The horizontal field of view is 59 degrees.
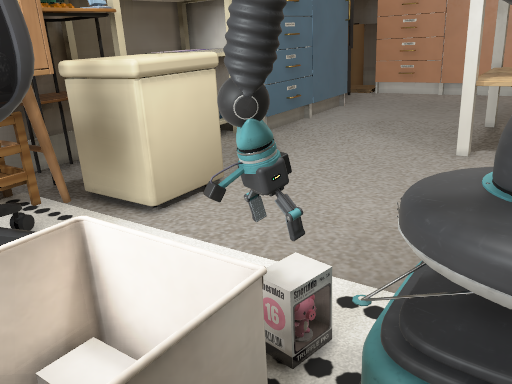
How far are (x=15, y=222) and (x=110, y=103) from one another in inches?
18.76

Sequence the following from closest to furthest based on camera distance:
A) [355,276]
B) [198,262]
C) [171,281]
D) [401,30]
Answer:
[198,262] → [171,281] → [355,276] → [401,30]

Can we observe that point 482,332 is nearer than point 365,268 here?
Yes

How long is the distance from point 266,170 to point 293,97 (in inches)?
83.56

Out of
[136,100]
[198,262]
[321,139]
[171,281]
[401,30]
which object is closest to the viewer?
[198,262]

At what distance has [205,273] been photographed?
51.0 centimetres

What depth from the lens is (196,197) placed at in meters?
1.655

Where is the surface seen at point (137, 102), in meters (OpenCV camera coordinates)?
(-0.370, -0.279, 1.413)

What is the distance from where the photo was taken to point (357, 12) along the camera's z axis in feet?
14.790

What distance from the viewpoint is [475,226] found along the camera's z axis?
476 mm

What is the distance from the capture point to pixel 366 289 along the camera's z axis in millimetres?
1000

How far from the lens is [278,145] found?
2.364 meters

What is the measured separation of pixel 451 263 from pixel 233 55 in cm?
38.7

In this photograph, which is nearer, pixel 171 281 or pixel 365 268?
pixel 171 281

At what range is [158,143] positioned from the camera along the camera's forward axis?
4.903 feet

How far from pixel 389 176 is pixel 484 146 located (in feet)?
2.201

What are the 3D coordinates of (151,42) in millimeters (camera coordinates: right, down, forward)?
(-596, -853, 2584)

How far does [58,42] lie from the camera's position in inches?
83.92

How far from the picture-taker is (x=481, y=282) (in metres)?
0.451

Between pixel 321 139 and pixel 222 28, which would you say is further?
pixel 222 28

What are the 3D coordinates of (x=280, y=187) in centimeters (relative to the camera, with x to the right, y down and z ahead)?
(3.9, -0.7, 72.8)

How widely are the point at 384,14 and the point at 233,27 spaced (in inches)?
142.50

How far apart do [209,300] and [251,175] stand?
25.6 centimetres
